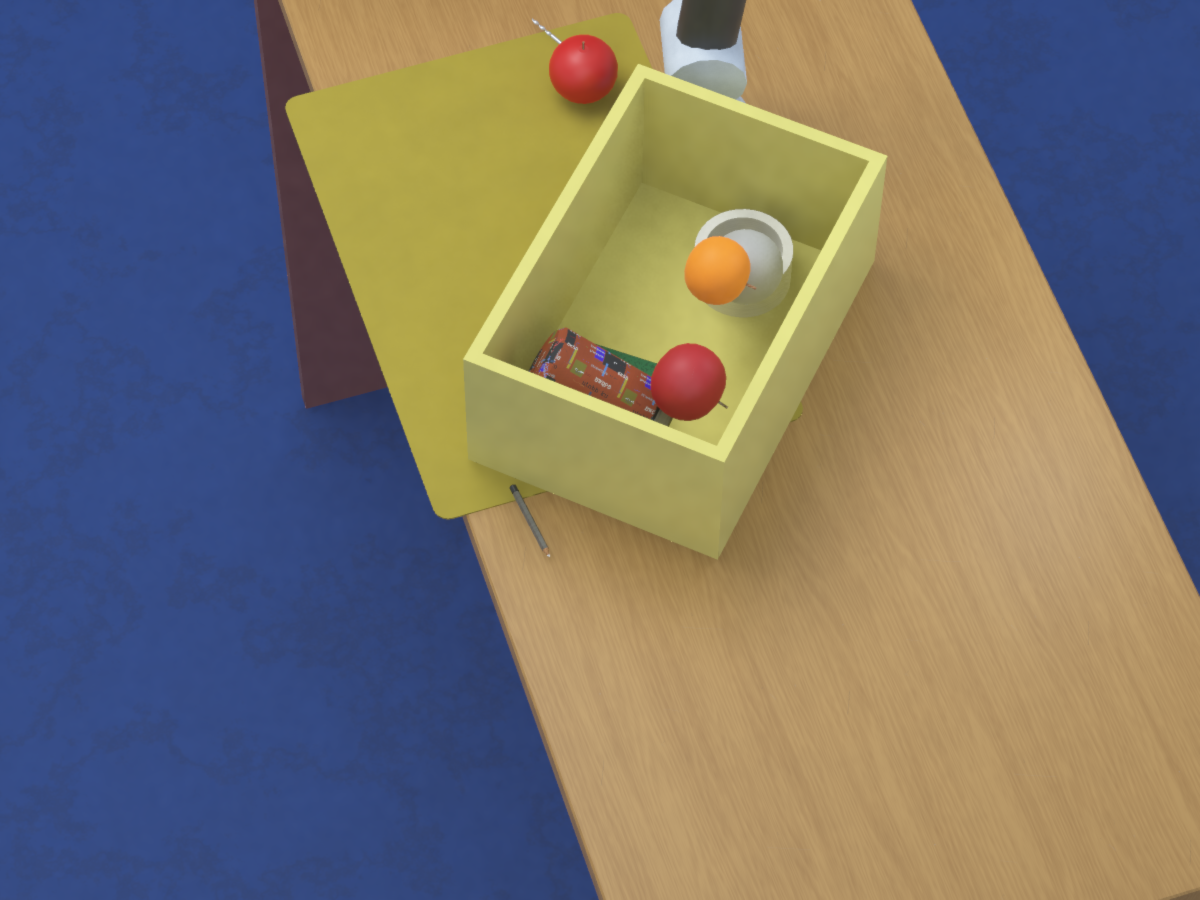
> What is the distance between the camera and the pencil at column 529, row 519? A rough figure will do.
3.2m
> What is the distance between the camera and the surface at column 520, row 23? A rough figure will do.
3.6m
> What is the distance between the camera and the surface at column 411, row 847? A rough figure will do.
4.1m
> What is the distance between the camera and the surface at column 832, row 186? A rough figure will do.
3.3m
